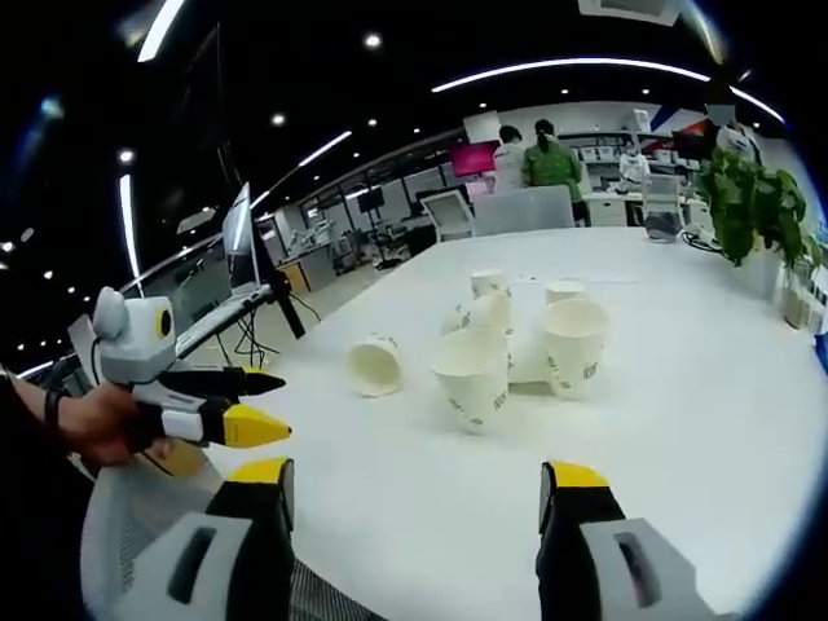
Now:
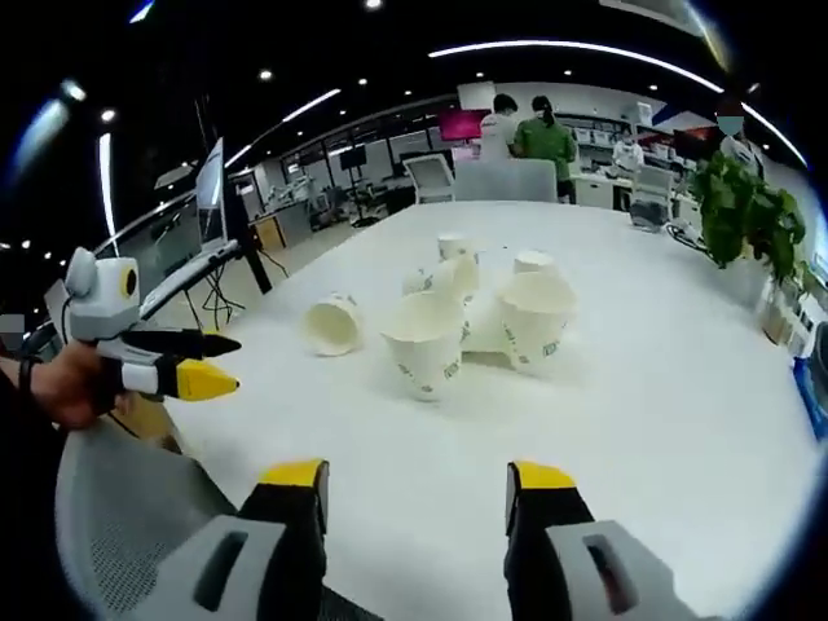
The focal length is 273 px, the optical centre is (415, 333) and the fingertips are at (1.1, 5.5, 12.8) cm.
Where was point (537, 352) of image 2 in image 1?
[579, 376]
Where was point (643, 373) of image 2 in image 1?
[678, 382]
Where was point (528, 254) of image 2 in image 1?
[559, 283]
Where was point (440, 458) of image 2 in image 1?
[494, 487]
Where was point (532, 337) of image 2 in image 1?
[573, 362]
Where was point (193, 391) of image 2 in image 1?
[240, 437]
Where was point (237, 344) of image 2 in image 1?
[281, 382]
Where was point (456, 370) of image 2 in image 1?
[504, 401]
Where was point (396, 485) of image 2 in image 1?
[450, 517]
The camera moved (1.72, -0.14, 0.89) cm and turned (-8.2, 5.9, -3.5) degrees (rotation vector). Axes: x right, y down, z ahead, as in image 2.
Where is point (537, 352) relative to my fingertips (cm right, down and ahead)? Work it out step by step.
Match in image 1: (579, 376)
Lens distortion: too large to triangulate
Depth by eye ≈ 23.5 cm
Right of the camera ≈ 11.3 cm
Down from the camera ≈ 1.8 cm
From the fingertips = (right, down, depth) − fingertips = (11.3, 1.8, 23.5) − (1.1, 5.5, 12.8) = (10.2, -3.7, 10.7) cm
Would the fingertips close on that exact spot? no
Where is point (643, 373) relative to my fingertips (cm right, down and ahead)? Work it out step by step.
Match in image 1: (678, 382)
Lens distortion: too large to triangulate
Depth by eye ≈ 21.9 cm
Right of the camera ≈ 25.0 cm
Down from the camera ≈ 4.4 cm
From the fingertips = (right, down, depth) − fingertips = (25.0, 4.4, 21.9) − (1.1, 5.5, 12.8) = (23.9, -1.1, 9.1) cm
Would the fingertips close on that exact spot? no
